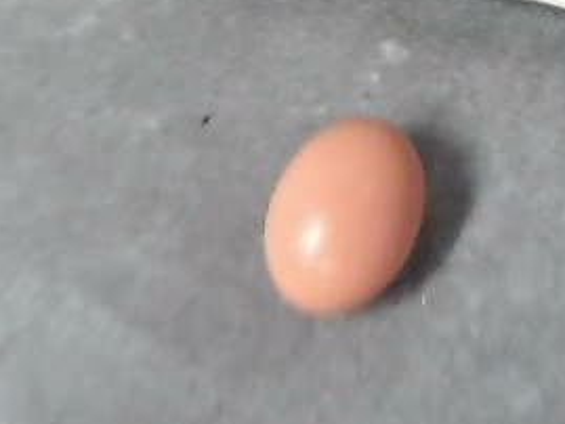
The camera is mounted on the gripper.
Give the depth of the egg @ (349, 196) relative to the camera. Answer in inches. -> 10.3 in
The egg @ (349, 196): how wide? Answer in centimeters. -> 4.2 cm
